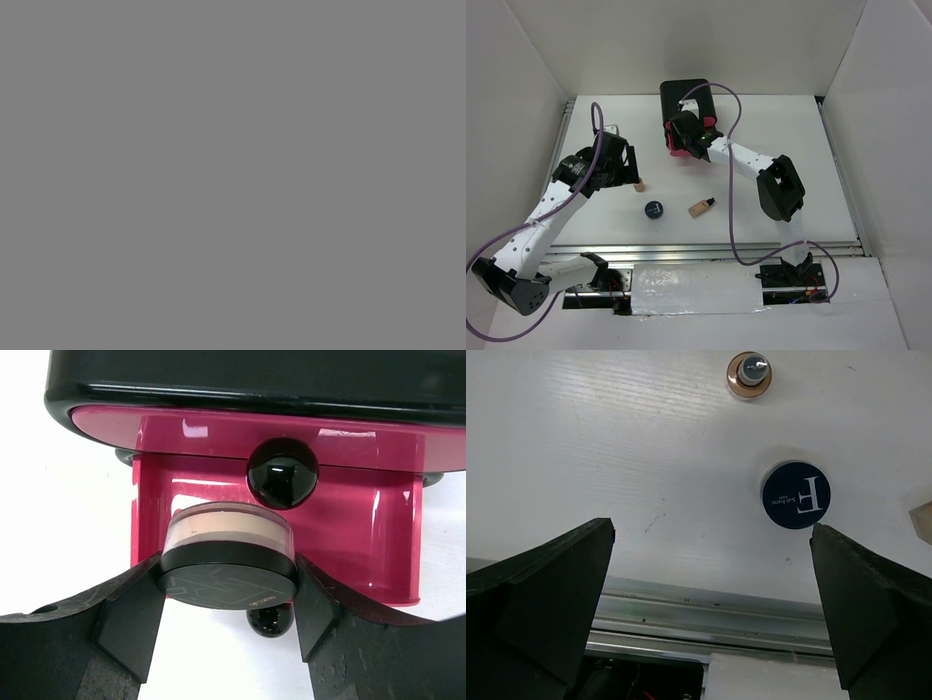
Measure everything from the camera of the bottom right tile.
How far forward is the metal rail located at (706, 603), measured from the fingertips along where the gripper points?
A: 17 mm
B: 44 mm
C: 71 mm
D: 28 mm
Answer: C
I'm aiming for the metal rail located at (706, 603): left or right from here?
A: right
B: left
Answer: B
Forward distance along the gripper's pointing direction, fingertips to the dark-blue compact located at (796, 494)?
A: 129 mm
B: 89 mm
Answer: A
